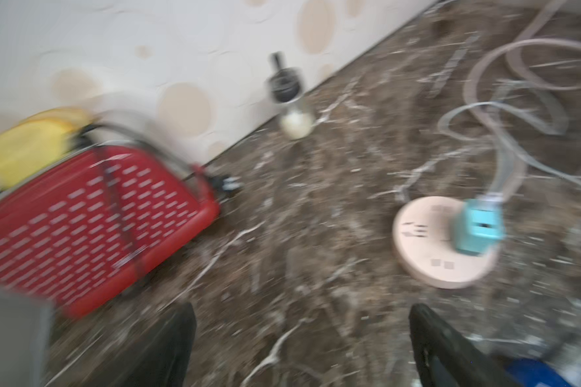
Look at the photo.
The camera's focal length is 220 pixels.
* **TCP lateral offset to the teal adapter (meters):** 0.171 right
* **fingers to the round pink power strip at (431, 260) forward along the tool axis (meters):** 0.127
* **end effector approach offset of the teal adapter (meters):** 0.113
* **the round pink power strip lateral side vs the fingertips:** right
